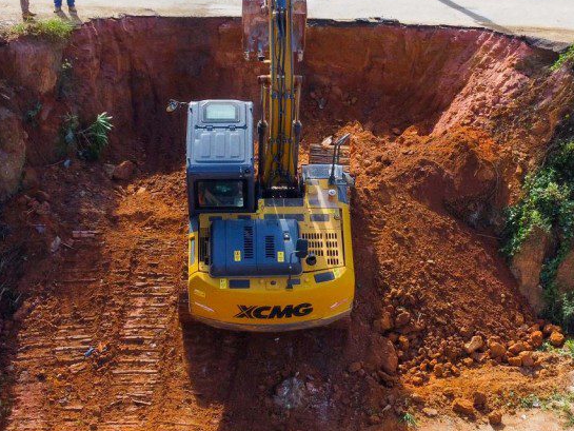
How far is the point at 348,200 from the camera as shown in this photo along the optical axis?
13.6 m

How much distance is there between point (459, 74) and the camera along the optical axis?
16754 millimetres

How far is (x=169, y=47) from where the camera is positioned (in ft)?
57.5

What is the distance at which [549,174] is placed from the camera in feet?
50.6

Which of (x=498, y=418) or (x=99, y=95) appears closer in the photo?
(x=498, y=418)

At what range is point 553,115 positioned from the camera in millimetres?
15589

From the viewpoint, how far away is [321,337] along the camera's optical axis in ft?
44.2

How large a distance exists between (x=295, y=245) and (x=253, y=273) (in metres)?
0.64

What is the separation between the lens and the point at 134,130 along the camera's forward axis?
17365 millimetres

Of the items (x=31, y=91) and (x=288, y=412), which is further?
(x=31, y=91)

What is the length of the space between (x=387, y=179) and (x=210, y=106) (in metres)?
3.94

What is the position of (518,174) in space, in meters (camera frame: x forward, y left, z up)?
(15.51, -3.80, 0.67)

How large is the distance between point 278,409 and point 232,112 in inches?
155

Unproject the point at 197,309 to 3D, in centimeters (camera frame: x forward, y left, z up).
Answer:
(1224, 112, -118)

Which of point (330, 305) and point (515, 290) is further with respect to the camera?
point (515, 290)

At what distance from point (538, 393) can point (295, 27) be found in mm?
6041

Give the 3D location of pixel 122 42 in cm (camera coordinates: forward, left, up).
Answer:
(1716, 291, 308)

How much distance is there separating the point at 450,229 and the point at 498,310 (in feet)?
5.07

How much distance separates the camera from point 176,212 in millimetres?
15276

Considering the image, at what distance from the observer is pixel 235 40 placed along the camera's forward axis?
17374 mm

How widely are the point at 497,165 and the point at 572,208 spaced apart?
1.39 meters
